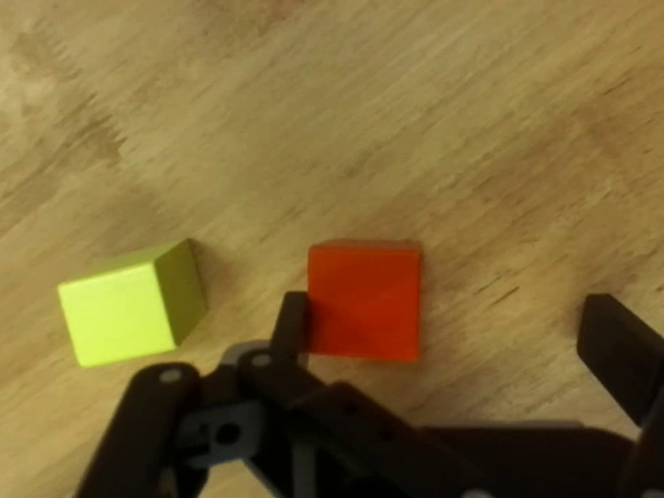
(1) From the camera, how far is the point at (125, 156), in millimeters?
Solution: ~185 mm
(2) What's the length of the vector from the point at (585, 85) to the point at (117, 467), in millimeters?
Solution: ~159 mm
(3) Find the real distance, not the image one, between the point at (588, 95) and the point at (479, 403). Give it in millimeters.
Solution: ~106 mm
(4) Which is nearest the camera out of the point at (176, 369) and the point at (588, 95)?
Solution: the point at (176, 369)
